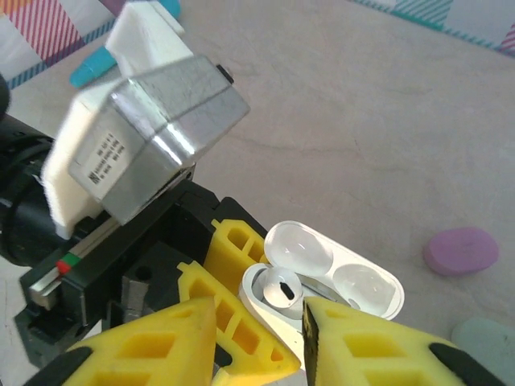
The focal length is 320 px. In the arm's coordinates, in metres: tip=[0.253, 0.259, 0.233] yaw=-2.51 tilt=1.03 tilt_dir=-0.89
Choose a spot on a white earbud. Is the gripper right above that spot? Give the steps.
White earbud: pixel (279, 285)
Going straight down, the gripper lands at: (266, 332)
Gap right in the picture ~ 0.005 m
Gap up in the picture ~ 0.016 m
Picture right, in the arm's axes = (cos(yaw), sin(yaw)) = (cos(-2.51), sin(-2.51)) = (-0.807, -0.590)
Picture up, in the arm's axes = (-sin(yaw), cos(yaw)) = (0.590, -0.807)
Move = gap right * picture right + gap up * picture up = 0.005 * (-0.807, -0.590) + 0.016 * (0.590, -0.807) = (0.005, -0.016) m
Goal = tip + move = (0.253, 0.259) + (0.005, -0.016) = (0.258, 0.243) m
Length of the move = sqrt(0.005**2 + (-0.016)**2) = 0.017 m
Lined up (within 0.02 m)? 0.017 < 0.02, so yes
